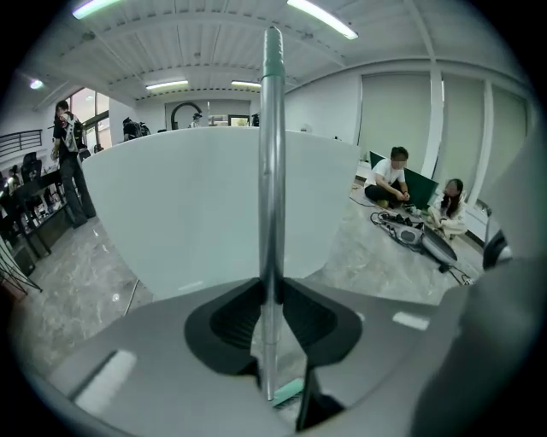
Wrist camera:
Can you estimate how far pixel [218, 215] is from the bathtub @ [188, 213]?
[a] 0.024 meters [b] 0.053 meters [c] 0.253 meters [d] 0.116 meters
b

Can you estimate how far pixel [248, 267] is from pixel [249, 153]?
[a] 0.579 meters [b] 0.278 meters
b

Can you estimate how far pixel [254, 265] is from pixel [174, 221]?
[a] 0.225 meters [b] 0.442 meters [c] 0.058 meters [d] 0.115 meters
a

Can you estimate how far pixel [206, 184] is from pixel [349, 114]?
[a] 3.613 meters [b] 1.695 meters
a

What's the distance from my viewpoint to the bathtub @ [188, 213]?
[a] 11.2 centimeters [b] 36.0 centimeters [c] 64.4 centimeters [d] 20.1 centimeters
d

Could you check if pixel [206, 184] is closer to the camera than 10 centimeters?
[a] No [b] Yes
a

